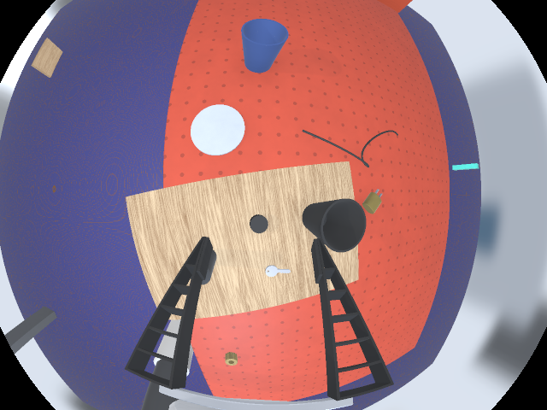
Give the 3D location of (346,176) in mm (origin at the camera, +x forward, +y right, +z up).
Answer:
(337, 141, 55)

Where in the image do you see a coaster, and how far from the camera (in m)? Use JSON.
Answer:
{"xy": [217, 130], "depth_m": 0.284}

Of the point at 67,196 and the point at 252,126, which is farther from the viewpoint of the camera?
the point at 67,196

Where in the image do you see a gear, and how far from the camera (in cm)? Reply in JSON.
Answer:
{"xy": [231, 359], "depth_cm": 29.2}

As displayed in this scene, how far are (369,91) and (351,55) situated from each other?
11.0 cm

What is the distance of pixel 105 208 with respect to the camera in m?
1.01

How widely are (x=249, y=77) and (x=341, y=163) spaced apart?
242 mm

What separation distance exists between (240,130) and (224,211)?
0.454 feet

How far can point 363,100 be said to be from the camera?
34.0cm

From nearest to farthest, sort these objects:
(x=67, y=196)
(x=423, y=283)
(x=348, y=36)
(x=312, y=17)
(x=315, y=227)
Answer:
(x=315, y=227) < (x=312, y=17) < (x=348, y=36) < (x=423, y=283) < (x=67, y=196)

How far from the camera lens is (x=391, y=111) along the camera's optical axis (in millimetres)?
357

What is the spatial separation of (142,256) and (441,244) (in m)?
0.81

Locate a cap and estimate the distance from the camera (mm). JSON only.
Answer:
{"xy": [258, 224], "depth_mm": 295}

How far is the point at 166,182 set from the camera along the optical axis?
0.28m

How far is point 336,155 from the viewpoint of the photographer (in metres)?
0.33

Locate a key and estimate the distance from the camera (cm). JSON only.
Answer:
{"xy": [274, 271], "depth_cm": 31.6}

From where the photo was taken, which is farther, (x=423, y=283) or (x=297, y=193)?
(x=423, y=283)

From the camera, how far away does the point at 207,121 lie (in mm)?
280

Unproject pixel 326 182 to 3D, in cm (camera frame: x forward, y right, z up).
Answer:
(32.9, 9.6, 4.1)

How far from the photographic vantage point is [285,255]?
32.2 centimetres

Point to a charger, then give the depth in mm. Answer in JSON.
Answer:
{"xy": [372, 202], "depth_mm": 326}

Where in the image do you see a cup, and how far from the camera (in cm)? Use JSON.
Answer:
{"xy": [337, 223], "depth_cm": 29.8}

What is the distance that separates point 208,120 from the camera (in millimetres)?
280
